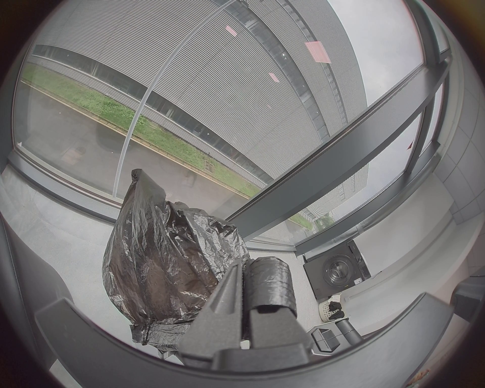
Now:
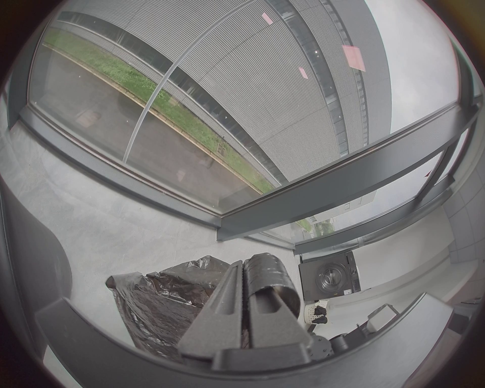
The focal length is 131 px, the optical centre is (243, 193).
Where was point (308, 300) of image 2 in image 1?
[320, 298]
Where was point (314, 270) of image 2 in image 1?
[320, 267]
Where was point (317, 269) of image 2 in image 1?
[323, 265]
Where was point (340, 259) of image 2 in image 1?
[343, 250]
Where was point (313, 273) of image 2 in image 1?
[320, 270]
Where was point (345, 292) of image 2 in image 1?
[356, 281]
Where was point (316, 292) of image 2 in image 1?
[327, 288]
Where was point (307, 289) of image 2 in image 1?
[317, 287]
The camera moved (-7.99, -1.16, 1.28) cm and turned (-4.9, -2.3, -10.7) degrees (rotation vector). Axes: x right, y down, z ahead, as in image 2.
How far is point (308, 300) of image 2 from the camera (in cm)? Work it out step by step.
Match in image 1: (320, 298)
Lens distortion: too large to triangulate
Depth by eye ≈ 143.6 cm
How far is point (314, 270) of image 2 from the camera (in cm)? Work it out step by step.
Match in image 1: (320, 267)
Lens distortion: too large to triangulate
Depth by eye ≈ 158.2 cm
